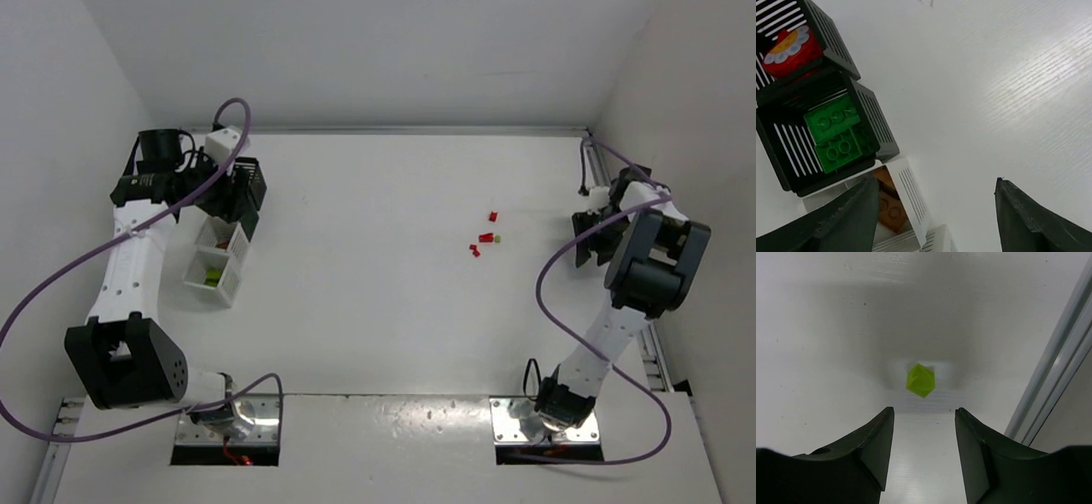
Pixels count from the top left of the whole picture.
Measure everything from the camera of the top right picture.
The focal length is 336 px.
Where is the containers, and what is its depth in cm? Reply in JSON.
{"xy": [789, 154], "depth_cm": 28.4}
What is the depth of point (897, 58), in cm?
36.7
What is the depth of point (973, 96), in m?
0.365
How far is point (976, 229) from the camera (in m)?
0.368
